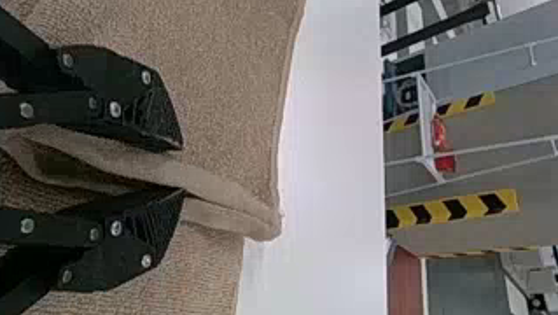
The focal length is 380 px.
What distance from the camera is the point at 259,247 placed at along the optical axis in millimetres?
271

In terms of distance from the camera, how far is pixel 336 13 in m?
0.47

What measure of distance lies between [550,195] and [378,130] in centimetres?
165.7

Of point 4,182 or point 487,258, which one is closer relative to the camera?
point 4,182

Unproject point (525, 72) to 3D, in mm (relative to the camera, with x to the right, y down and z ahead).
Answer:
(1364, -471, 1988)

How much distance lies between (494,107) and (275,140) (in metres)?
2.13

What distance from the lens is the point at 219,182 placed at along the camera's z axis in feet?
0.72

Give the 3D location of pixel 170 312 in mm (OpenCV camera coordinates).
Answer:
(-56, 80, 199)

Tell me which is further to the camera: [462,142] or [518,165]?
[462,142]

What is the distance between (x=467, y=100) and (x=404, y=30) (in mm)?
1889

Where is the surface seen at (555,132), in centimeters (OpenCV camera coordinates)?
(136.6, -12.7, 175.7)

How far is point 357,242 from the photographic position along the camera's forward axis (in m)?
0.38

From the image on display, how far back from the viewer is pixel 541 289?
6.36 m

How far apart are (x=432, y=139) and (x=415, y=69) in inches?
30.80

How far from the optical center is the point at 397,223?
213.5 cm

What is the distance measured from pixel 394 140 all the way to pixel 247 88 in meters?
2.20

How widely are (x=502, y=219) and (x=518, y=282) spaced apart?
5.49m

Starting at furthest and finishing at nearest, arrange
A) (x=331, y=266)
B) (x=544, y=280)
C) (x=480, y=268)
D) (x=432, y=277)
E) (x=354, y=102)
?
(x=544, y=280) → (x=480, y=268) → (x=432, y=277) → (x=354, y=102) → (x=331, y=266)

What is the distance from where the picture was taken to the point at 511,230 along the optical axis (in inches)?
79.67

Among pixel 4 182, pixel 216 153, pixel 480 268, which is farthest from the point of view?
pixel 480 268

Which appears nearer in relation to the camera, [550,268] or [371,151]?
[371,151]

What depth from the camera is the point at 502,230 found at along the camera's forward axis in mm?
2038

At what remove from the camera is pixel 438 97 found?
90.28 inches
